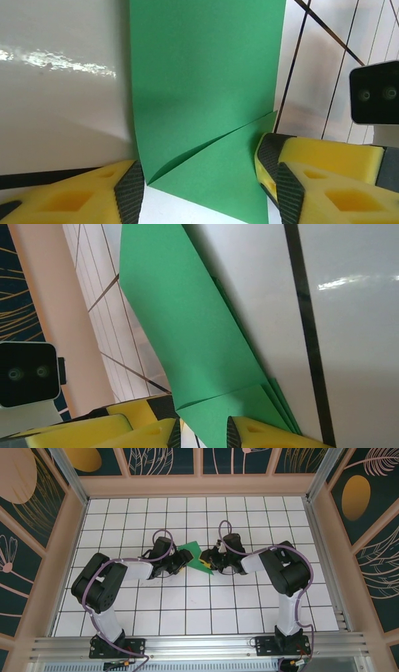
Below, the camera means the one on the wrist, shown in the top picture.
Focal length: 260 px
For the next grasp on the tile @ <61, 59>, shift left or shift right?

left

